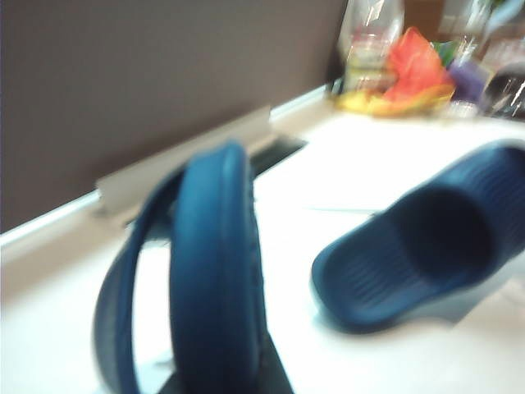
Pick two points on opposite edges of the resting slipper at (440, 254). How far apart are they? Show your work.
Physical size ≈ 9.7 cm
Endpoints: (403, 197), (461, 287)
Size in pixels = sqrt((461 - 403)^2 + (287 - 197)^2) = 107 px
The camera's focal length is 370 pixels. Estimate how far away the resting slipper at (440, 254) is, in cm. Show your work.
Distance from the camera = focal length * physical size / size in pixels = 370 * 9.7 / 107 = 33.5 cm
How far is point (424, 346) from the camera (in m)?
0.329
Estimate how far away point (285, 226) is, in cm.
48.3
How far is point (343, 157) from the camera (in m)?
0.650
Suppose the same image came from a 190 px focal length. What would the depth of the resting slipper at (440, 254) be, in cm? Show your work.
Distance from the camera = focal length * physical size / size in pixels = 190 * 9.7 / 107 = 17.2 cm
